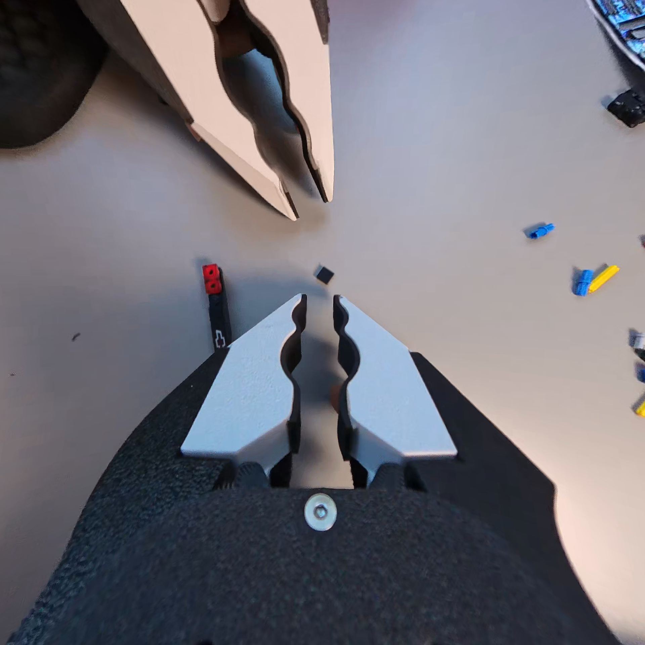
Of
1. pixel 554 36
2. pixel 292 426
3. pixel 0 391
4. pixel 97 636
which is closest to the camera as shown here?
pixel 97 636

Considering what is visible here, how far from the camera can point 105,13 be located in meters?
0.099

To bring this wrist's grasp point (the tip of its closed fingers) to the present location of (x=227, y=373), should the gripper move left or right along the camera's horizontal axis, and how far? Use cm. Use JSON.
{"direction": "left", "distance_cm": 3.0}

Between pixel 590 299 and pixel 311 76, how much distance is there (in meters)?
0.199

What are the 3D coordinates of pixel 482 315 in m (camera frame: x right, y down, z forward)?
(0.096, -0.004, 0.163)

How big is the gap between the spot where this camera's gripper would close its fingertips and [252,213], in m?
0.070

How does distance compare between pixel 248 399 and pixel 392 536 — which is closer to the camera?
pixel 392 536

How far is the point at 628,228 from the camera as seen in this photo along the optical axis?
0.567 ft

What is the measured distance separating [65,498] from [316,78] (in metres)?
0.244

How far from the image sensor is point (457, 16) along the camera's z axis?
0.191 m

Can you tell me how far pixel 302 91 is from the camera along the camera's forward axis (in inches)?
4.84

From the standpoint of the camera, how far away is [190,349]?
0.156 metres

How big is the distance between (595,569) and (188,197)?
31.2 cm

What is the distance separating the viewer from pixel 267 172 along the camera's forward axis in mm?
136

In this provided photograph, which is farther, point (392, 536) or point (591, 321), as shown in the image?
point (591, 321)

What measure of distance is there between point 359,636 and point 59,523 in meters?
0.188

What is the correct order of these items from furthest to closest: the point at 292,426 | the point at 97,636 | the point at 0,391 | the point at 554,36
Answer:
the point at 554,36 → the point at 0,391 → the point at 292,426 → the point at 97,636

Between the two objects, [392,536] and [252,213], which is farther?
[252,213]

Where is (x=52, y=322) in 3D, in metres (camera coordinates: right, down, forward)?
(-0.155, 0.000, 0.155)

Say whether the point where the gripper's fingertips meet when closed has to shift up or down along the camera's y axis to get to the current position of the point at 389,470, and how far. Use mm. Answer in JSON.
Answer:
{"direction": "down", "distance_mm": 47}

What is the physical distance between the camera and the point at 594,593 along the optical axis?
144 mm

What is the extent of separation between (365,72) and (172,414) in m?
0.234

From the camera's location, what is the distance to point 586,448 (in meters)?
0.154

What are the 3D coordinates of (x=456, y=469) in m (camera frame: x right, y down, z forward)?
(0.030, 0.033, 0.060)

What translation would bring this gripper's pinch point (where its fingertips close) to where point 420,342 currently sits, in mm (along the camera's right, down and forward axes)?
(58, 26, 7)

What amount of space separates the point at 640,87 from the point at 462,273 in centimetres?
18.7

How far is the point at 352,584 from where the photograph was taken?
4.1 cm
